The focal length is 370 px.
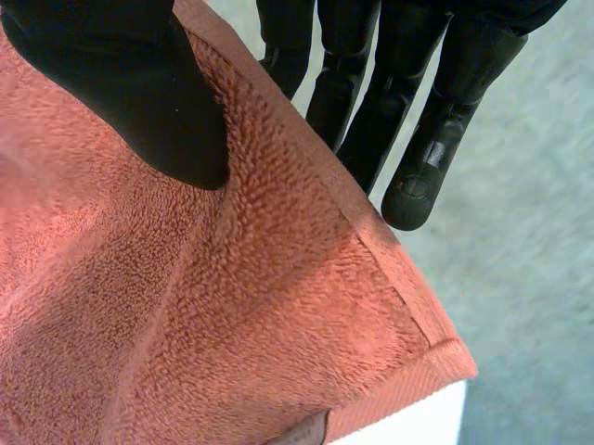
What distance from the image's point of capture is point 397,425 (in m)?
0.482

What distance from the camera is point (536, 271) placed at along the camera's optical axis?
1.796 ft

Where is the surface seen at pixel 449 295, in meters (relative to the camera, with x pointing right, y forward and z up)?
(0.266, 0.621, -0.129)

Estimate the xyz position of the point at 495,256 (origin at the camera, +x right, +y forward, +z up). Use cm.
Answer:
(31.6, 57.1, -5.8)

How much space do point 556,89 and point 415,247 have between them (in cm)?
30.2

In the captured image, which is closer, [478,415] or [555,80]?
[555,80]

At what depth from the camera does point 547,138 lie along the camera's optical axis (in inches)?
19.77

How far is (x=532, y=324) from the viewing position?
568 mm

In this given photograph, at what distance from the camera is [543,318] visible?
1.829 ft

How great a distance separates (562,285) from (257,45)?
64.8 cm

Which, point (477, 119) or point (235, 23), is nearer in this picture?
point (477, 119)

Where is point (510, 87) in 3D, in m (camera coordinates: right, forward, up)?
(0.305, 0.509, 0.185)

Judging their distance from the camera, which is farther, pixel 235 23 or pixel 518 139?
pixel 235 23

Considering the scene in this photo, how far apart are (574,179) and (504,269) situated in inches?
6.35

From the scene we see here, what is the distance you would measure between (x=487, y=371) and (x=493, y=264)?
0.194m

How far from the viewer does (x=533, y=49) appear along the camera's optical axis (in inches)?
19.16

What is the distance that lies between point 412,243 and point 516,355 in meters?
0.244

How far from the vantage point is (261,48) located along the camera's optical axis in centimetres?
68.5

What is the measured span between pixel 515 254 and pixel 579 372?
202 mm

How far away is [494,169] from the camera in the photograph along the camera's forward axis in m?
0.543

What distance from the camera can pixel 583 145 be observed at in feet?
1.589
